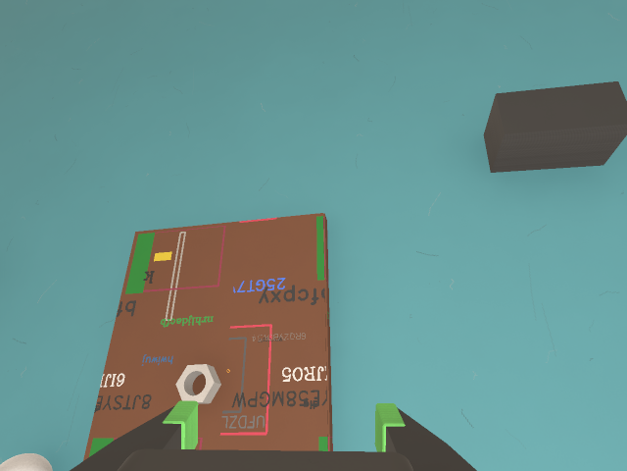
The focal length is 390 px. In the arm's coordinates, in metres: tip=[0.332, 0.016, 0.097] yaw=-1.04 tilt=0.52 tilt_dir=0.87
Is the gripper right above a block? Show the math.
Block: pixel (555, 128)
Going straight down, the gripper lands at: (307, 425)
Offset right in the picture ≈ 0.146 m
Offset up in the picture ≈ 0.151 m
Picture right, in the arm's axes = (cos(yaw), sin(yaw)) = (cos(-1.04), sin(-1.04)) = (0.506, -0.862)
Picture up, in the arm's axes = (-sin(yaw), cos(yaw)) = (0.862, 0.506)
Move = offset right × picture right + offset up × picture up = 0.146 × (0.506, -0.862) + 0.151 × (0.862, 0.506) = (0.204, -0.049) m
Target = tip + move = (0.332, 0.016) + (0.204, -0.049) = (0.536, -0.033) m
Length of the move = √(0.204² + (-0.049)²) = 0.210 m
Lined up (within 0.02 m)? 0.210 ≥ 0.02, so no
